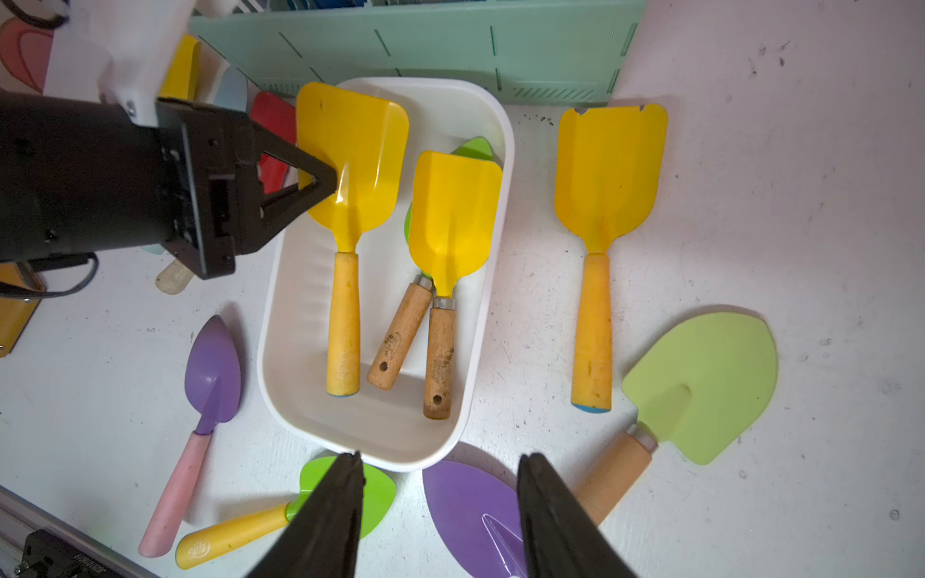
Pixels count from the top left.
(1) What lateral offset separates the yellow plastic shovel seen at x=351, y=131 from the gripper's fingertips (cm)?
Solution: left 6.8 cm
(2) For this image, determine the depth of the yellow plastic shovel seen at x=351, y=131. (in cm)
Solution: about 22.4 cm
